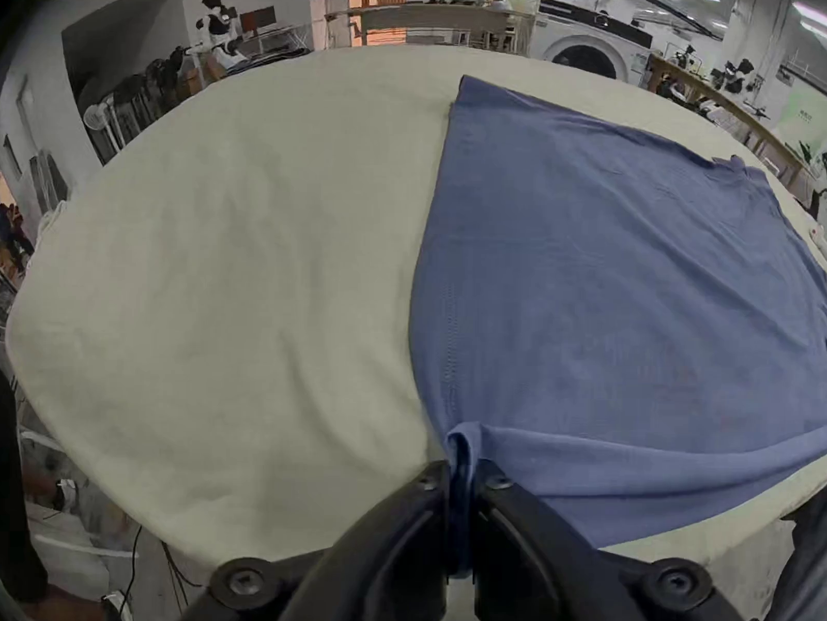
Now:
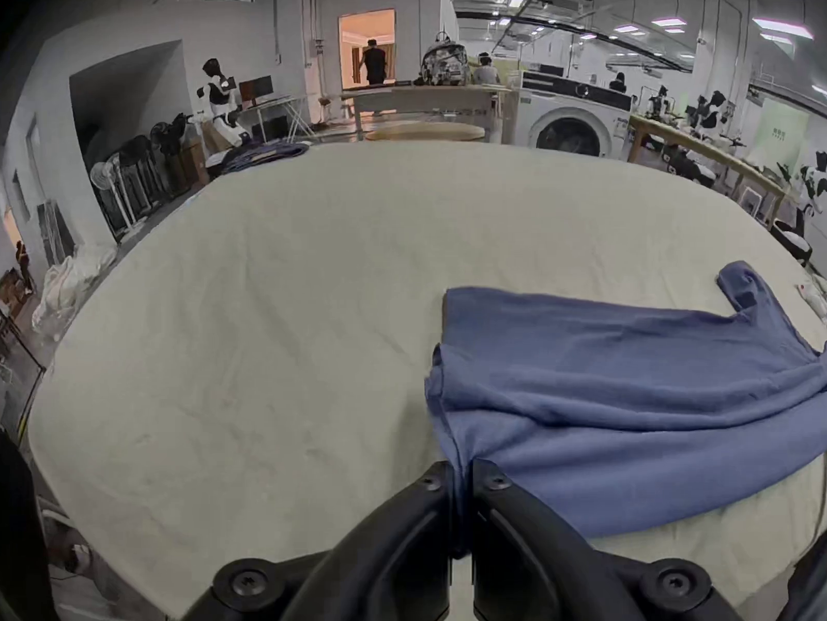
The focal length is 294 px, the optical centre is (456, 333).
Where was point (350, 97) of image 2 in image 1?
[357, 13]
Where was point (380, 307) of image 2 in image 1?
[365, 127]
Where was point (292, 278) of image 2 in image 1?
[279, 119]
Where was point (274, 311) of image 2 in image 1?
[254, 141]
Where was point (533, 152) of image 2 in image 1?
[544, 63]
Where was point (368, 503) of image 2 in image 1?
[309, 280]
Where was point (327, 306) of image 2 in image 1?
[310, 130]
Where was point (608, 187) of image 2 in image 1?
[619, 96]
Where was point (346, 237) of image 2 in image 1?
[339, 92]
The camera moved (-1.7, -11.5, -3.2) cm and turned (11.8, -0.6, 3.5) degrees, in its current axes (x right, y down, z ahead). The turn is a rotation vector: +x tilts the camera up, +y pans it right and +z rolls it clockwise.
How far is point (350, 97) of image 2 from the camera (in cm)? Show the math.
Same point in image 1: (357, 13)
Lens distortion: too large to triangulate
Depth ≈ 111.6 cm
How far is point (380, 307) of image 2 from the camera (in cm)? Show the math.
Same point in image 1: (365, 127)
Lens distortion: too large to triangulate
Depth ≈ 30.2 cm
